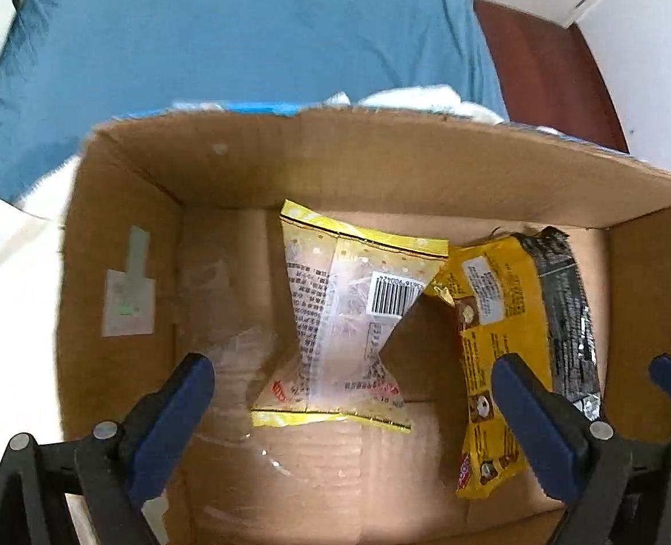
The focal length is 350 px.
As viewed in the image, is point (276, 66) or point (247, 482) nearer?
point (247, 482)

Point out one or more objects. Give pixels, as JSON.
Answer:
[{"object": "yellow-and-clear snack bag", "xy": [349, 318]}, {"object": "cardboard box", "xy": [406, 163]}]

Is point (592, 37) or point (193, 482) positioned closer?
point (193, 482)

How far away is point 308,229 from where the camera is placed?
18.5cm

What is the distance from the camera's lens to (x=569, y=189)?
0.526ft

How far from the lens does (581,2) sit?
103.3 centimetres

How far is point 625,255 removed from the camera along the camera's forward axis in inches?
7.87

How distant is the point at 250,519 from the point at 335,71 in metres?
0.622

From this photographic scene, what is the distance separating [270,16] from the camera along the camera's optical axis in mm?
585

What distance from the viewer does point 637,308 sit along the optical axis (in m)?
0.186

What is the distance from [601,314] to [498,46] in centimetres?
143.2

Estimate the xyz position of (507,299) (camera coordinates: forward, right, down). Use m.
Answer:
(0.181, 0.094, 0.016)

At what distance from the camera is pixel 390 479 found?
0.648ft

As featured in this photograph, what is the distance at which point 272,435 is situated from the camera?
193 millimetres

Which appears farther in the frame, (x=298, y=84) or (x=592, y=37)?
(x=592, y=37)

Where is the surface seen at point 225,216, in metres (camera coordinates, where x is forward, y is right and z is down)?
(0.211, -0.068, -0.034)

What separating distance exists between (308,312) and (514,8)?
1.845 meters

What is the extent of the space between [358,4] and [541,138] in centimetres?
67.8
